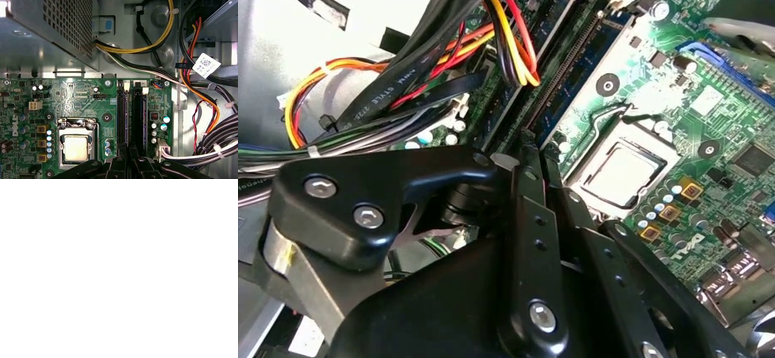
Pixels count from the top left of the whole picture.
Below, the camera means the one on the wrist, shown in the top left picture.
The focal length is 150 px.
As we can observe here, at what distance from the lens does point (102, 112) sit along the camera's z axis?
18.5 centimetres

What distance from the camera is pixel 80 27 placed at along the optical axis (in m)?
0.118

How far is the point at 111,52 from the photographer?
173 mm

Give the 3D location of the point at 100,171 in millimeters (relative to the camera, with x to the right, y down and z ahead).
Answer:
(-12, 54, 100)

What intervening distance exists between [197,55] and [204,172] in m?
0.131

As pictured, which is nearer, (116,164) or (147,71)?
(116,164)

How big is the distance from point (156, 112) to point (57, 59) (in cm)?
12.3

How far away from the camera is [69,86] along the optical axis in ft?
0.618

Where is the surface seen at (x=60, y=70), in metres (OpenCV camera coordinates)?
(-0.070, -0.026, 0.179)

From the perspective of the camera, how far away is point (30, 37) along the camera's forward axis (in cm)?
6.3

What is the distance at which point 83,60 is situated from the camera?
12.5 cm

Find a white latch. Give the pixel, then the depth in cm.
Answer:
(126, 87), 17.1 cm

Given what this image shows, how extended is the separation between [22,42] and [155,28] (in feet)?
0.537

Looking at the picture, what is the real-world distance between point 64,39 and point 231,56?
7.88 inches

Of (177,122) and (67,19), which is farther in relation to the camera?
(177,122)

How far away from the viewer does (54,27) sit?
7.3 centimetres

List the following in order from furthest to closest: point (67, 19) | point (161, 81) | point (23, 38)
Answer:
point (161, 81) > point (67, 19) > point (23, 38)

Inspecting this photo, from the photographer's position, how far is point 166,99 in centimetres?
18.2
